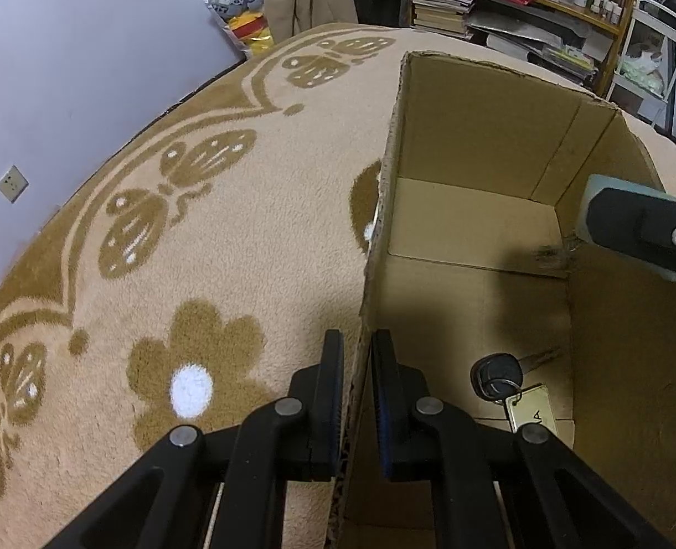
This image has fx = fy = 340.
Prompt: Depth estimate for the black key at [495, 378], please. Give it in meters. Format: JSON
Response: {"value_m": 0.174}

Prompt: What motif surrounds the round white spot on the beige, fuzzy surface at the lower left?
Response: A brown flower

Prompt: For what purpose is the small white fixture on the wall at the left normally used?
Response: Supplying electrical power

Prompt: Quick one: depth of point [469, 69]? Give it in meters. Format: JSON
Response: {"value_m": 0.154}

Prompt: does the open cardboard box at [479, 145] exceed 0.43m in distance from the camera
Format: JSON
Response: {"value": false}

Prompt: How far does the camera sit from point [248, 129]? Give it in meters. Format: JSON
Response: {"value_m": 0.316}

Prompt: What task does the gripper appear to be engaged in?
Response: Handling items in a cardboard box

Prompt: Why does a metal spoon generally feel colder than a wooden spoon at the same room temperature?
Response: Metal conducts heat away from the hand more quickly than wood does.

